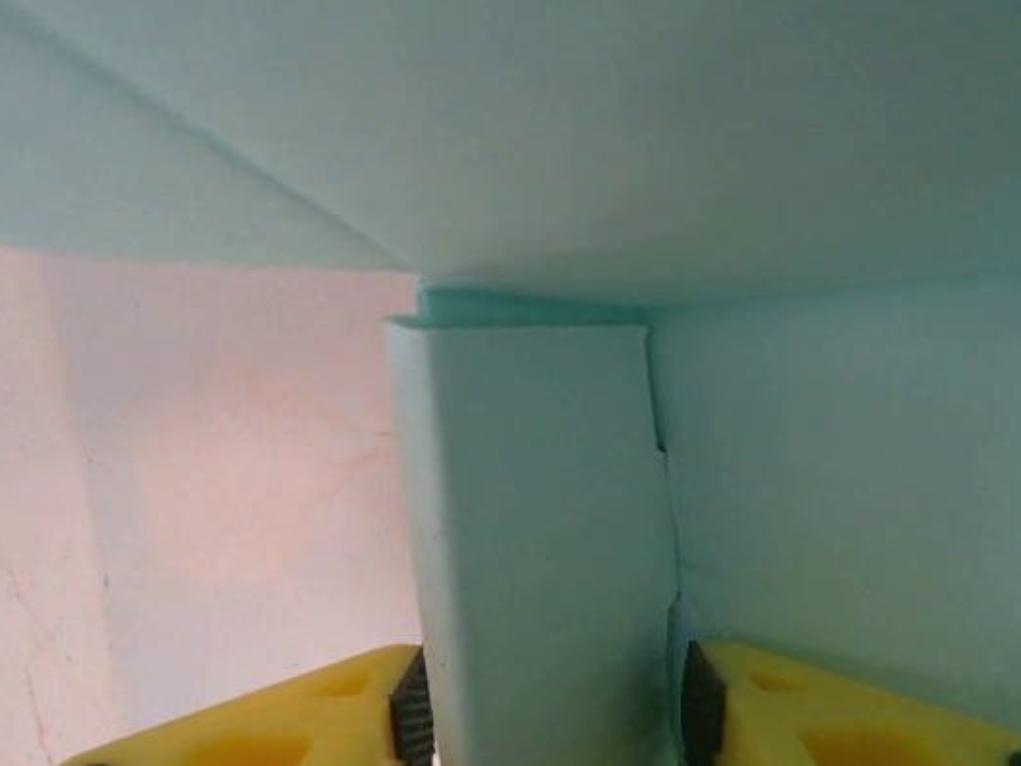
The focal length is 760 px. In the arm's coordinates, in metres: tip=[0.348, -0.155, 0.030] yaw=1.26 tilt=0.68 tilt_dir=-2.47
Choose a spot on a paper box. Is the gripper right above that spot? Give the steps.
Paper box: pixel (530, 556)
Spot straight below the gripper: (559, 682)
Gap right in the image ≈ 0.005 m, ignoring height (the point only appears left of the landing spot because of the viewpoint)
Gap up in the image ≈ 0.021 m
Image right, in the arm's axes = (cos(yaw), sin(yaw)) = (cos(1.26), sin(1.26)) = (0.306, 0.952)
Image up, in the arm's axes = (-sin(yaw), cos(yaw)) = (-0.952, 0.306)
Move = gap right × image right + gap up × image up = 0.005 × (0.306, 0.952) + 0.021 × (-0.952, 0.306) = (-0.018, 0.011) m
Target = tip + move = (0.348, -0.155) + (-0.018, 0.011) = (0.330, -0.144) m
Distance to move = √((-0.018)² + 0.011²) = 0.021 m
Lined up (within 0.02 m)? 0.021 ≥ 0.02, so no
